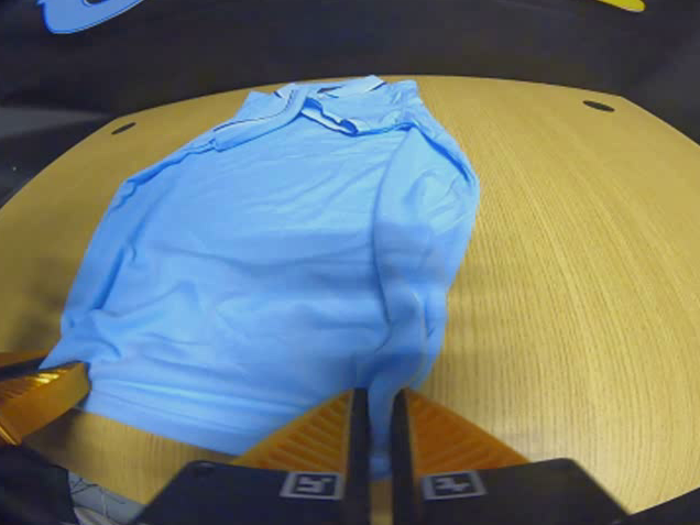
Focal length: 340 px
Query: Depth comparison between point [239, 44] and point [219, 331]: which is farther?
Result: Point [239, 44]
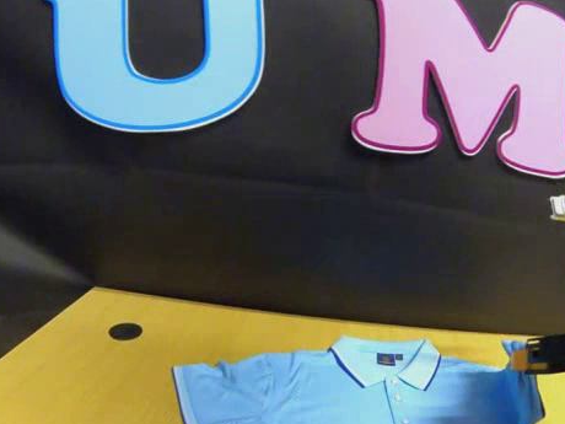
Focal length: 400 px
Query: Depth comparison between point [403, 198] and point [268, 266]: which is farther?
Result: Point [268, 266]
